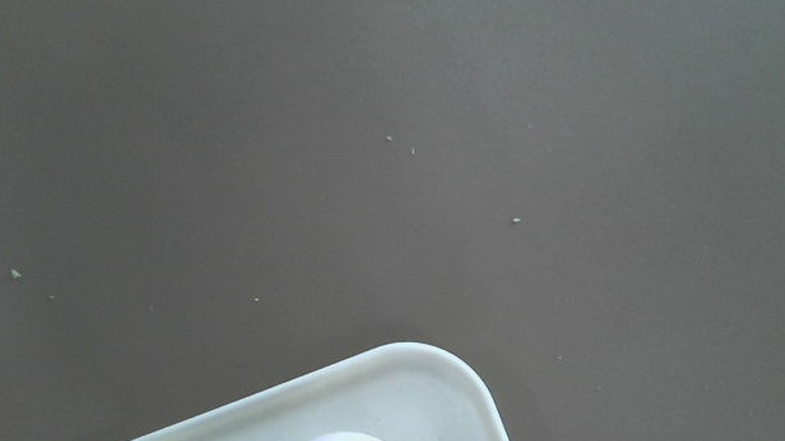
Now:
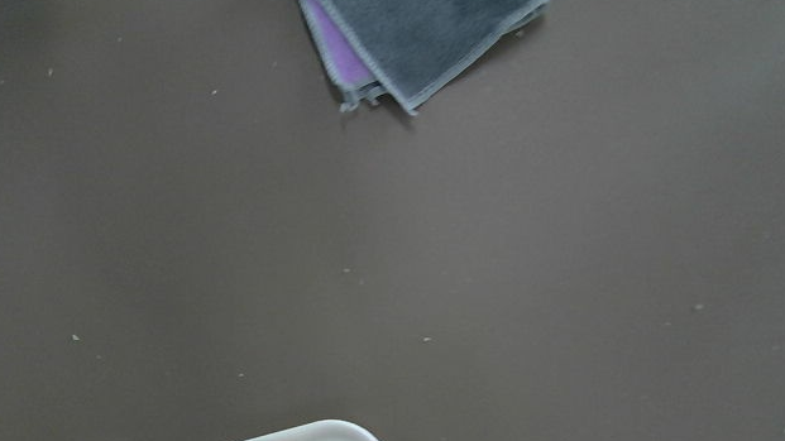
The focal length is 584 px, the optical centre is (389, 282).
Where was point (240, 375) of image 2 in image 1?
[254, 307]
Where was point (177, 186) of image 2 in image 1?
[141, 56]
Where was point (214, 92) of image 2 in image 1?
out of view
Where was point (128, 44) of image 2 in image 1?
out of view
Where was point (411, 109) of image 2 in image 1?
out of view
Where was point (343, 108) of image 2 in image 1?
out of view
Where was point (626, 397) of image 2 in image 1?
out of view
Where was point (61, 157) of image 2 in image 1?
out of view
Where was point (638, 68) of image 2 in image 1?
out of view
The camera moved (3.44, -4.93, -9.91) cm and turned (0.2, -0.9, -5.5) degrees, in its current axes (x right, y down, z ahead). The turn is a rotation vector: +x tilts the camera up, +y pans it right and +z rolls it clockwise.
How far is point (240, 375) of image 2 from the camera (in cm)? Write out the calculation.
Match in image 1: (254, 307)
Lens distortion: small
Without the rotation = (254, 307) rotated by (-0.2, 0.9, 5.5) degrees = (262, 296)
Shift in y = 296 − 375 = -79 px
Pixels from centre = 296 − 282 = 14 px
Depth = (focal length × move down − pixels from centre × move ahead) / shift = (584 × (-4.93) − 14 × (-9.91)) / (-79) = (-2879.12 − (-138.74)) / (-79) = -2740.38 / (-79) = 34.7 cm
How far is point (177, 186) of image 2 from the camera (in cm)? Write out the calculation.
Match in image 1: (141, 56)
Lens distortion: small
Without the rotation = (141, 56) rotated by (-0.2, 0.9, 5.5) degrees = (175, 38)
Shift in y = 38 − 186 = -148 px
Pixels from centre = 38 − 282 = -244 px
Depth = (focal length × move down − pixels from centre × move ahead) / shift = (584 × (-4.93) − (-244) × (-9.91)) / (-148) = (-2879.12 − 2418.04) / (-148) = -5297.16 / (-148) = 35.8 cm
